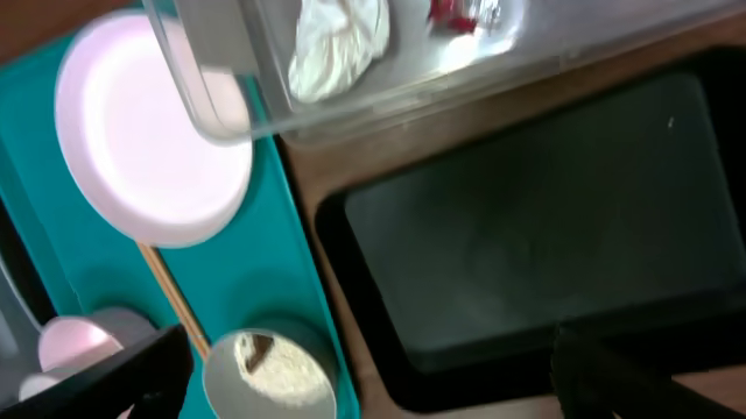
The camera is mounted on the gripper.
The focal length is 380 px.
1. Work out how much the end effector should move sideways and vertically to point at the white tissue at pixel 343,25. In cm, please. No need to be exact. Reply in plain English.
2 cm left and 8 cm up, then it's aligned.
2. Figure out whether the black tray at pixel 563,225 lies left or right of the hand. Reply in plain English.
Right!
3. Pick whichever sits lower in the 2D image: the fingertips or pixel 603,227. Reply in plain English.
In the 2D image, the fingertips appear lower than pixel 603,227.
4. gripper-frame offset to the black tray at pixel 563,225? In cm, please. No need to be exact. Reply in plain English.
The TCP reaches the black tray at pixel 563,225 after a tool-frame translation of 14 cm right, 5 cm down and 17 cm forward.
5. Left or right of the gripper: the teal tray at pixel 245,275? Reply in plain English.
The answer is left.
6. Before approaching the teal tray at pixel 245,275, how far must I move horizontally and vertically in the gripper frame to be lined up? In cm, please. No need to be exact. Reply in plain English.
To center the teal tray at pixel 245,275 on the tool axis, the gripper moves 11 cm left and 13 cm down.
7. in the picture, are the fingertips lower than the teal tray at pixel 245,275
Yes.
